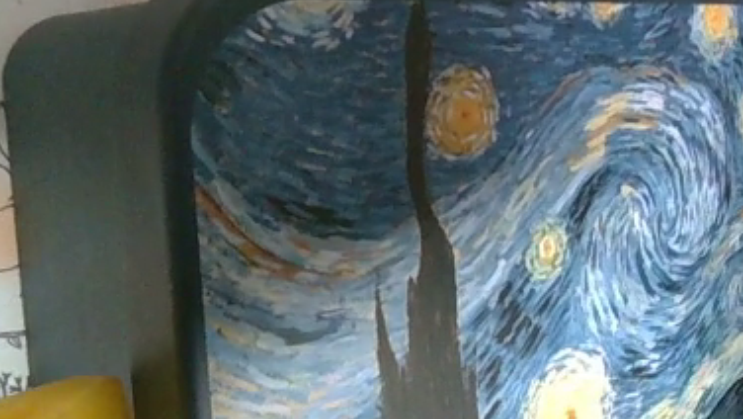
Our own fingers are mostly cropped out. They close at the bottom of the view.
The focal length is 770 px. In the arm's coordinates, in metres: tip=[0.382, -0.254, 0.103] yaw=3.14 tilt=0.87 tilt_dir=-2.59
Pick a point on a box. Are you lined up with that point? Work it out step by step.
Box: pixel (512, 244)
Where the gripper would land if lowered straight down: (423, 386)
Error right in the picture: about 0.017 m
Error up in the picture: about 0.017 m
Picture right, in the arm's axes = (cos(yaw), sin(yaw)) = (cos(3.14), sin(3.14)) = (-1.000, 0.002)
Picture up, in the arm's axes = (-sin(yaw), cos(yaw)) = (-0.002, -1.000)
Move = error right * picture right + error up * picture up = 0.017 * (-1.000, 0.002) + 0.017 * (-0.002, -1.000) = (-0.017, -0.017) m
New position = tip + move = (0.382, -0.254) + (-0.017, -0.017) = (0.365, -0.271) m
Distance to move = sqrt((-0.017)^2 + (-0.017)^2) = 0.024 m
Lined up (within 0.02 m)? 0.024 >= 0.02, so no
